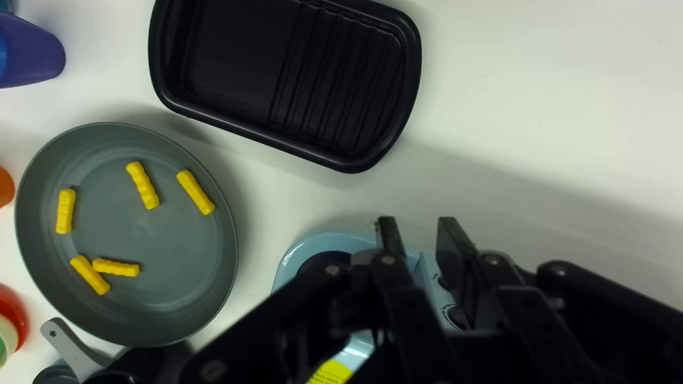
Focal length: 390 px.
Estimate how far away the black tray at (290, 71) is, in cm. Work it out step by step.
Physical span ≈ 25.5 cm
Opposite edges: (154, 86), (418, 86)
Span in pixels = 418 - 154 = 264 px
Depth = focal length · physical span / span in pixels = 390 · 25.5 / 264 = 37.7 cm
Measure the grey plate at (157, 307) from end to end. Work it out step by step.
Physical span ≈ 24.9 cm
Opposite edges: (60, 135), (192, 333)
Span in pixels = √((192 - 60)² + (333 - 135)²) = 238 px
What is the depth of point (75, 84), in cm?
42.3
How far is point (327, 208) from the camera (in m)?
0.419
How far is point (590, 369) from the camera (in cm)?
7.4
